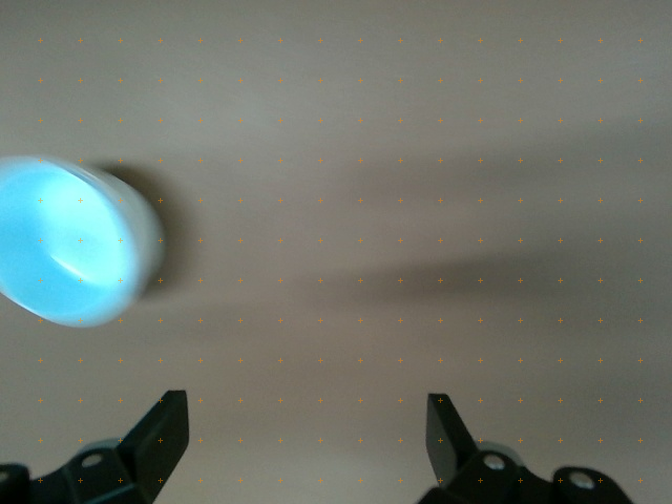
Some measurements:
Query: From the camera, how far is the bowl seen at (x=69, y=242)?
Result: roughly 32.7 cm
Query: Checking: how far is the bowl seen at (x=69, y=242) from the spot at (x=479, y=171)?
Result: roughly 32.9 cm
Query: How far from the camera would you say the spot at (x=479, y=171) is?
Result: roughly 30.3 cm
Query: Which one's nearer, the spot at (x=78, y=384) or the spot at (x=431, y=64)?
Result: the spot at (x=431, y=64)
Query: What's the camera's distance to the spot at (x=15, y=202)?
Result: roughly 30.7 cm
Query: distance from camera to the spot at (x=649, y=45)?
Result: roughly 27.0 cm
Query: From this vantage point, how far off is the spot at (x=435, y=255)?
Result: roughly 32.4 cm
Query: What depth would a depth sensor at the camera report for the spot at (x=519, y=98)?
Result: roughly 28.7 cm
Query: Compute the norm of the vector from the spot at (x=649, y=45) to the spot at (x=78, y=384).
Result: roughly 54.7 cm
